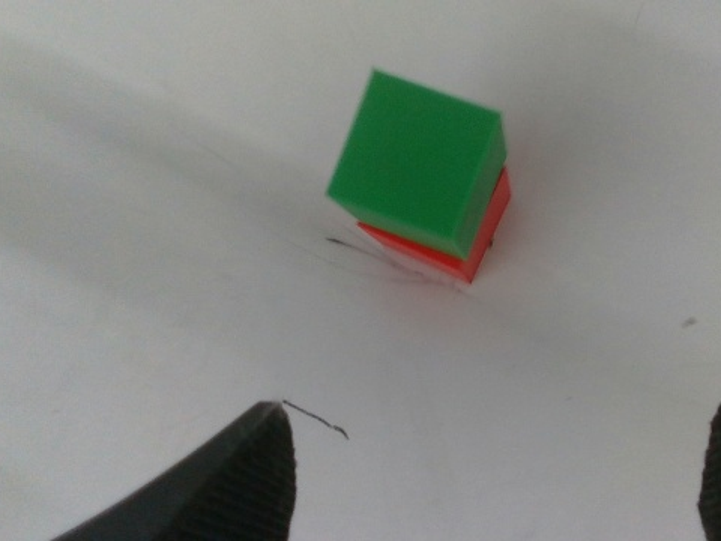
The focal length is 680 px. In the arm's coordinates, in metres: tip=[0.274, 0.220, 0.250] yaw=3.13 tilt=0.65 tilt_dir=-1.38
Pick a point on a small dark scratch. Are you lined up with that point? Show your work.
Small dark scratch: pixel (316, 418)
Spot straight below the gripper: (546, 458)
Offset right in the image: about -0.117 m
Offset up in the image: about 0.019 m
Image right, in the arm's axes = (cos(yaw), sin(yaw)) = (cos(3.13), sin(3.13)) = (-1.000, 0.012)
Image up, in the arm's axes = (-sin(yaw), cos(yaw)) = (-0.012, -1.000)
Move = offset right * image right + offset up * image up = -0.117 * (-1.000, 0.012) + 0.019 * (-0.012, -1.000) = (0.117, -0.020) m
Target = tip + move = (0.274, 0.220) + (0.117, -0.020) = (0.391, 0.200) m
Length of the move = sqrt(0.117^2 + (-0.020)^2) = 0.119 m
Lined up (within 0.02 m)? 0.119 >= 0.02, so no
